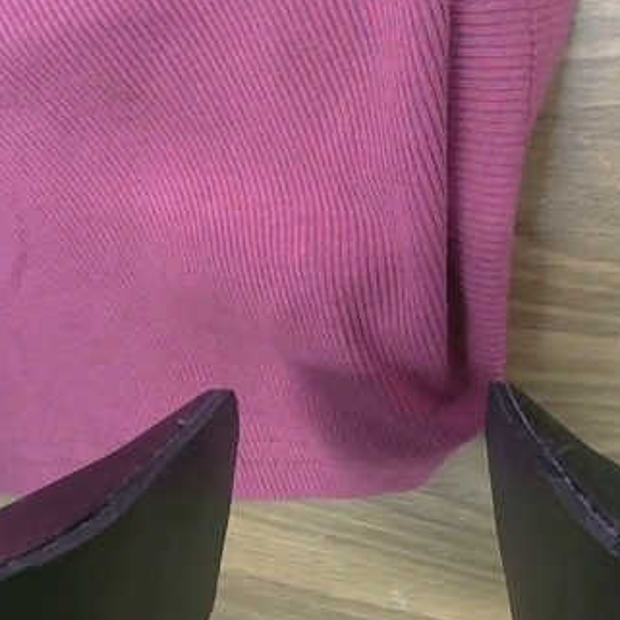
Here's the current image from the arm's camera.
### Are the gripper and the ribbed cloth at x=143, y=124 aligned to within 2 centimeters?
Nope.

### By how much should the gripper move forward to bring its tips level with the ribbed cloth at x=143, y=124 (cm)?
5.0

